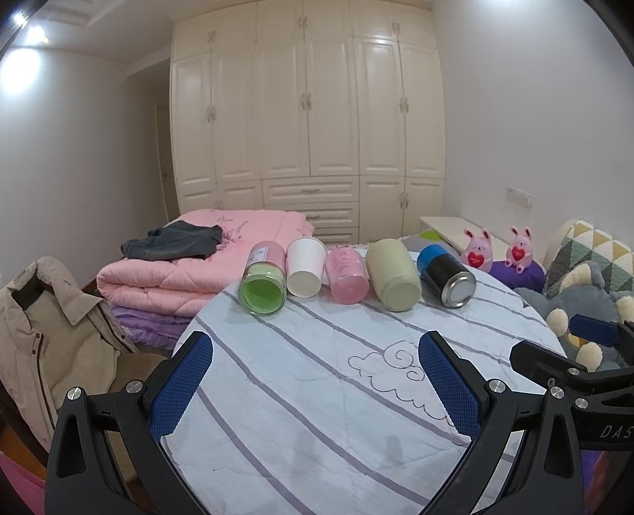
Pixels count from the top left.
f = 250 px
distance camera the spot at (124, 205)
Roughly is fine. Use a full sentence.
The range from the camera to the spot at (124, 205) is 2.3m.
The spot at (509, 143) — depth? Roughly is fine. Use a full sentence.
The picture puts the spot at (509, 143) at a depth of 1.1m.
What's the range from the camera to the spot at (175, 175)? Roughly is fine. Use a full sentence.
The depth of the spot at (175, 175) is 1.9m.
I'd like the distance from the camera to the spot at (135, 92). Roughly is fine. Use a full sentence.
From where the picture was taken, the spot at (135, 92) is about 2.0m away.
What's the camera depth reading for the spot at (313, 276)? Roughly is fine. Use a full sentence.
The spot at (313, 276) is at a depth of 0.4m.
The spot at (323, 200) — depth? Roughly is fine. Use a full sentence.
Measured from the camera, the spot at (323, 200) is 2.0m away.
